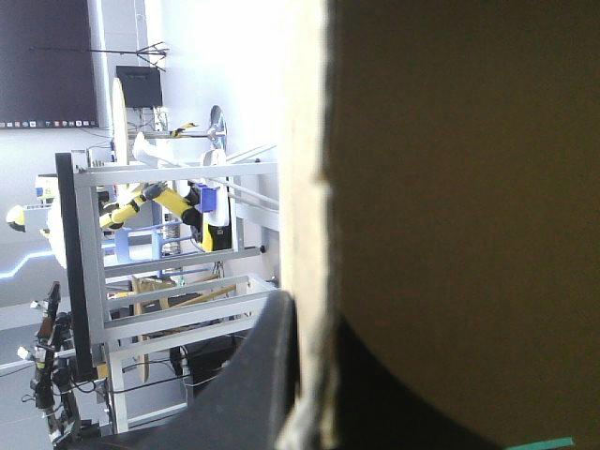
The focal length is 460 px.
Prompt: Guess how far the point at (x=124, y=127) is from the lens.
Response: 4.35 m.

Prompt: what is distance of the point at (x=80, y=225) to the camera
Response: 1.86 m.

Prompt: I'd like the distance from the camera to the point at (x=183, y=346).
Response: 2.66 m.

Prompt: Is the camera closer to the point at (x=169, y=249) than to the point at (x=221, y=261)? Answer yes or no.
Response: No.

